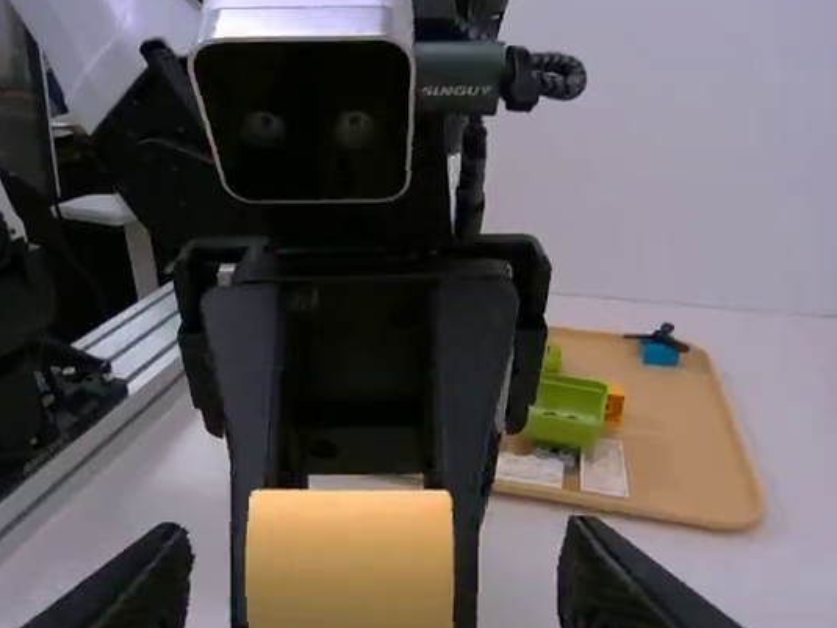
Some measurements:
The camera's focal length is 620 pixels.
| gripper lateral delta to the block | Left: 0.5 cm. |
